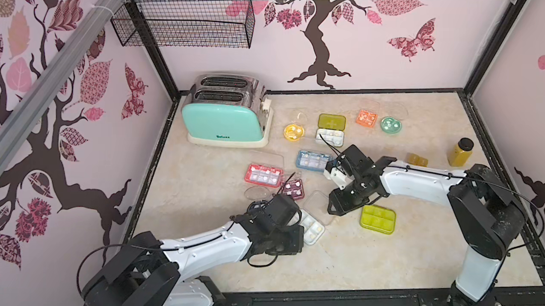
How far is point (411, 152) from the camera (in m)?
1.052
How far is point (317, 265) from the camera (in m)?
0.828
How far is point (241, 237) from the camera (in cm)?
58.7
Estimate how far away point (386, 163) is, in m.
0.690
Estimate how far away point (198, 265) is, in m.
0.503
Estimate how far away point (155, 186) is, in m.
0.979
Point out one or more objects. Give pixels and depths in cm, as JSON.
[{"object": "green round pillbox", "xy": [389, 125], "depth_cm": 112.6}, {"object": "yellow round pillbox", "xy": [294, 133], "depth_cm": 109.3}, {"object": "mint green toaster", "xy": [223, 110], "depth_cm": 97.9}, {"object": "red rectangular pillbox", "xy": [257, 174], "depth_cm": 98.9}]
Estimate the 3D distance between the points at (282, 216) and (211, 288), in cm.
20.9
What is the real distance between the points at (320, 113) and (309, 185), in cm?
29.9
